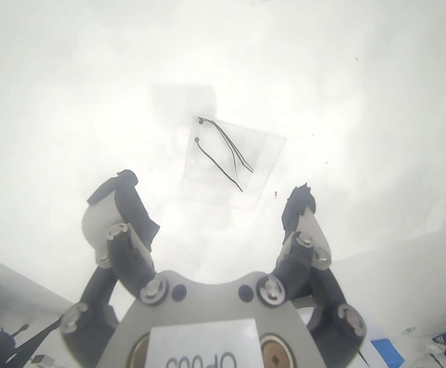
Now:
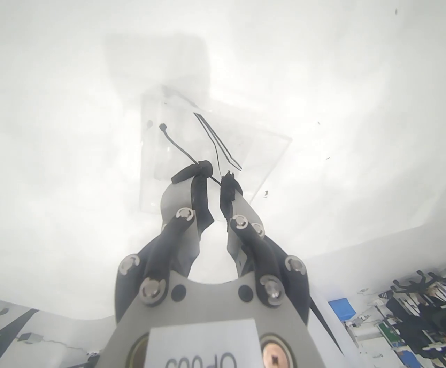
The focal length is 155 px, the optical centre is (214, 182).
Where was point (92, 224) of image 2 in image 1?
hidden
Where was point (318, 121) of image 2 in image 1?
[312, 131]
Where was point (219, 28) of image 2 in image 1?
[235, 75]
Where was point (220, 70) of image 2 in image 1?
[236, 100]
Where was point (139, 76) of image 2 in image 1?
[183, 106]
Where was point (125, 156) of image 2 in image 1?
[167, 161]
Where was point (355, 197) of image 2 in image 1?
[358, 196]
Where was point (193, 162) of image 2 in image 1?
[216, 165]
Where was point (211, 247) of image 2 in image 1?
[229, 244]
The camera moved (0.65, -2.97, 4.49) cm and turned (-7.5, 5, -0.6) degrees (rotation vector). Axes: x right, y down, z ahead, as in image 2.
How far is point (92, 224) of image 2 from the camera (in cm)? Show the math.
In image 1: hidden, so can't triangulate
Depth ≈ 19.1 cm
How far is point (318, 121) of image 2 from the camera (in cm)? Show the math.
In image 1: (312, 131)
Lens distortion: small
Corrected for the turn = (312, 131) rotated by (7.5, -5, 0.6) degrees = (299, 112)
Disparity in x = 299 − 318 = -19 px
Pixels from centre = 299 − 214 = 85 px
Depth = (focal length × move right − pixels from centre × move ahead) ÷ disparity = (155 × 0.65 − 85 × 4.49) ÷ (-19) = (100.75 − 381.65) ÷ (-19) = -280.9 ÷ (-19) = 14.8 cm
